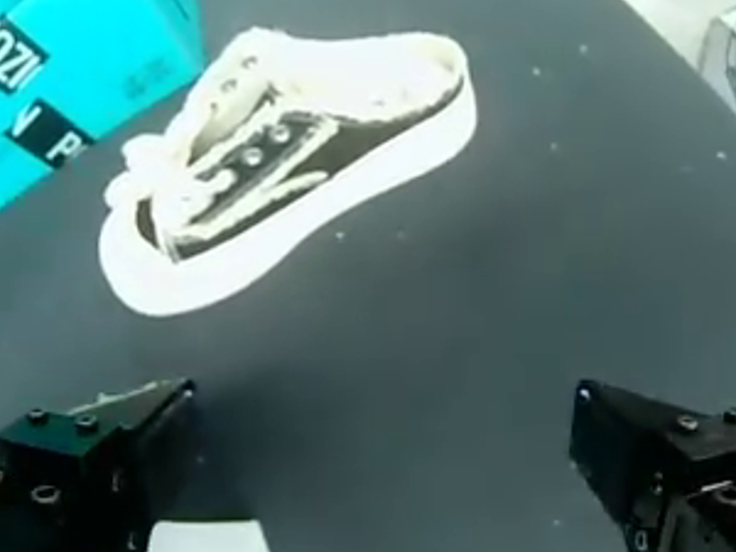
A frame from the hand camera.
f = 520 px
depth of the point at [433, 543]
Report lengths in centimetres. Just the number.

22.6

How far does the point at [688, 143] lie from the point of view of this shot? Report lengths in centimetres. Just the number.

26.7

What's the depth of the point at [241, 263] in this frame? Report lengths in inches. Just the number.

12.0

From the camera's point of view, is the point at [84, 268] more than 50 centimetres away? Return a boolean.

false

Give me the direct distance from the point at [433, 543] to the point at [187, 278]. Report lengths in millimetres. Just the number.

199

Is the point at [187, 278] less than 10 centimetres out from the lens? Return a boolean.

false

